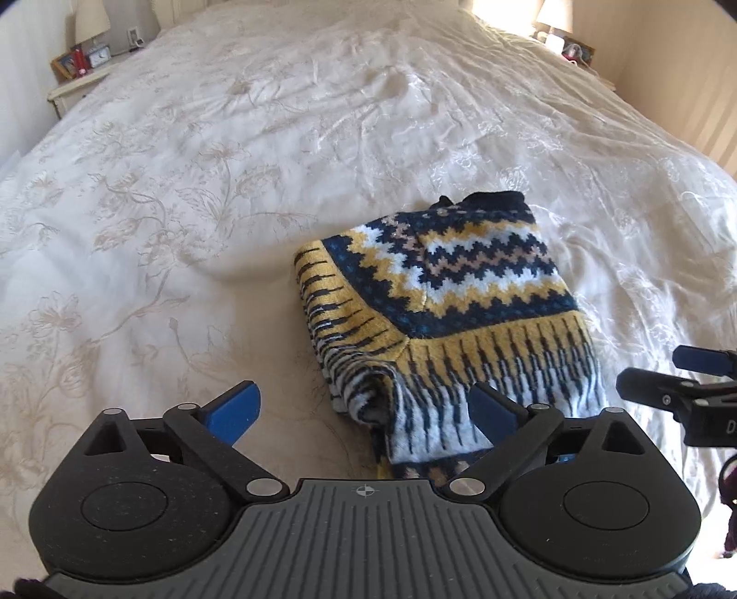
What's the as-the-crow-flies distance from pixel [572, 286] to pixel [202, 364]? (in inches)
12.3 inches
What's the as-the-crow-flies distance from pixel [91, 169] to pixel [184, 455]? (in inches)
17.6 inches
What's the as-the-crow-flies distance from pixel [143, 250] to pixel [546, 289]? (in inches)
13.2 inches
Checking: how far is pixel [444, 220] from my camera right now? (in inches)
10.8 inches
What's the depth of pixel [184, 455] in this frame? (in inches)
2.9 inches
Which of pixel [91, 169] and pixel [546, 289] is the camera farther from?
pixel [91, 169]
